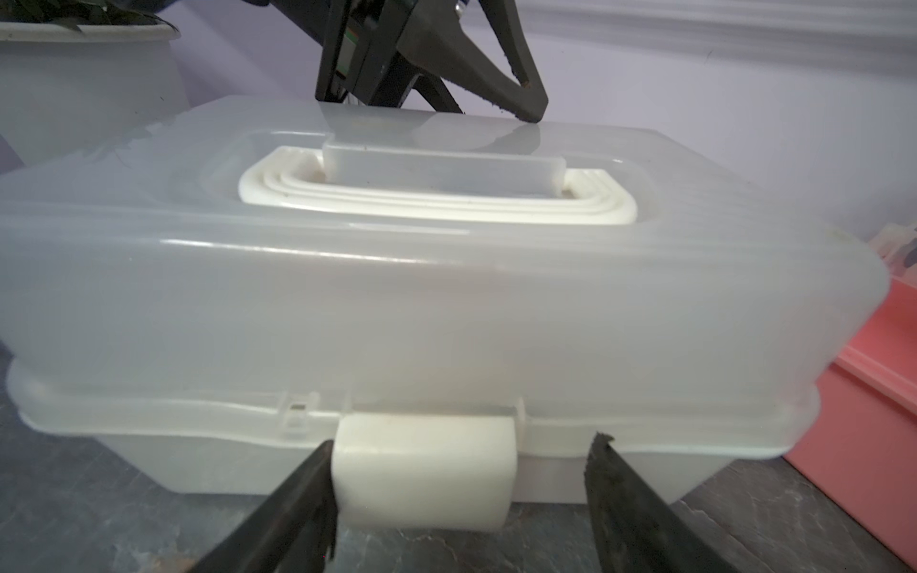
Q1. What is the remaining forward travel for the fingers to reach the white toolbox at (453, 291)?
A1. 0.9 centimetres

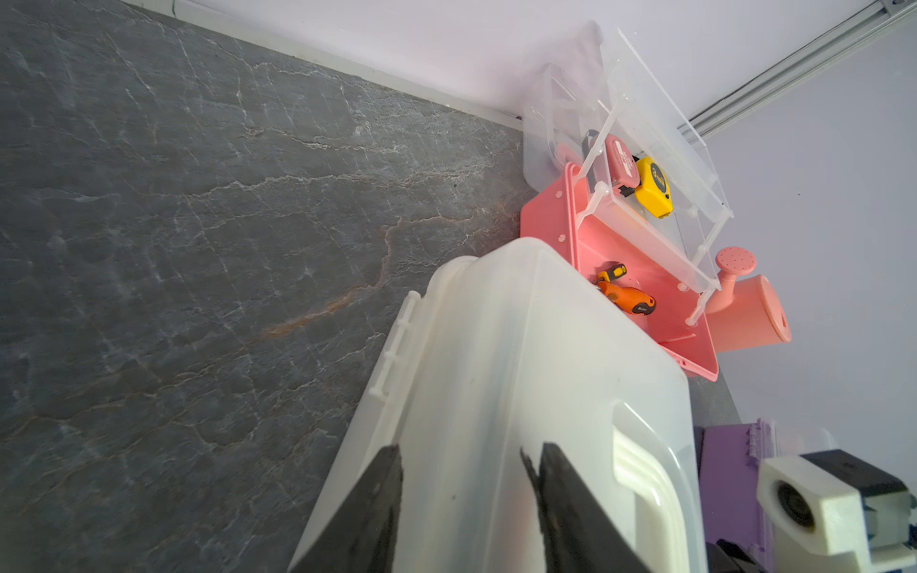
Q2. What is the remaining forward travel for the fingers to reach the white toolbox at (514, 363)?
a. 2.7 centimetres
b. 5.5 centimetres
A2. a

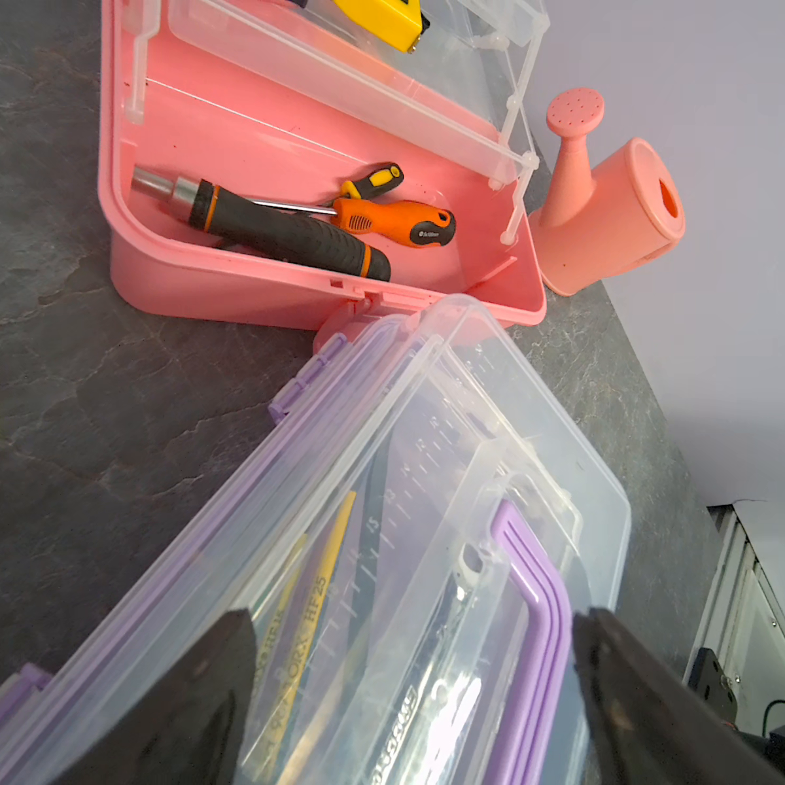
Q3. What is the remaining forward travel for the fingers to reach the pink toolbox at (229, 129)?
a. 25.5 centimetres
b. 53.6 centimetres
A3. a

